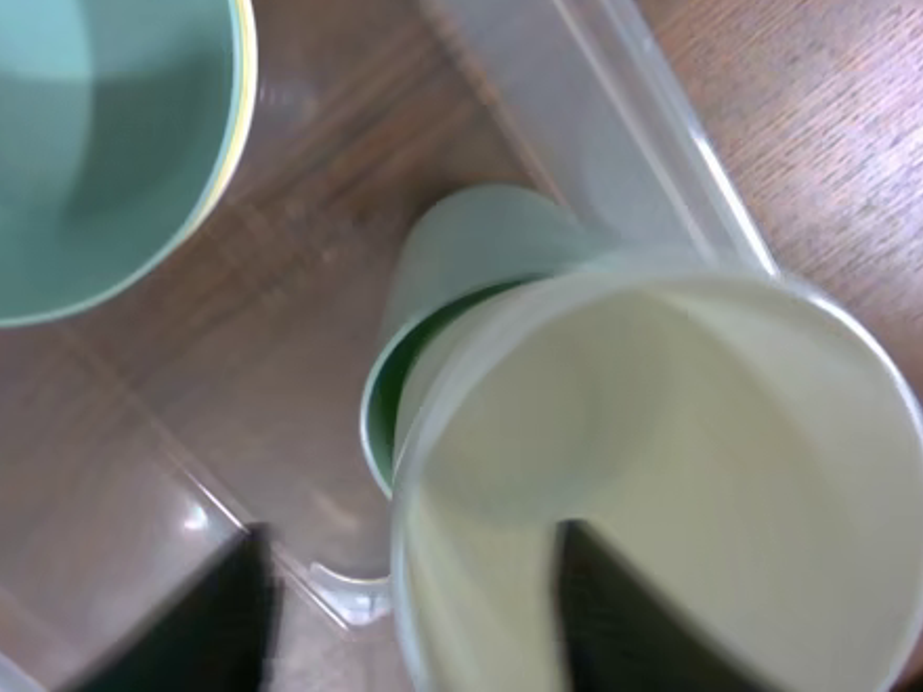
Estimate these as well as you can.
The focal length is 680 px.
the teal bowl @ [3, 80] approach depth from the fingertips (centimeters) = 12.1
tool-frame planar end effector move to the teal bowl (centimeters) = left: 11.3; up: 4.9
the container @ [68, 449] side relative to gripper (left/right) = left
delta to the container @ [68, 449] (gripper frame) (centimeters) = left: 12.8; down: 7.9; forward: 12.7
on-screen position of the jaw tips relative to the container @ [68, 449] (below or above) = below
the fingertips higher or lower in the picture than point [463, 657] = higher
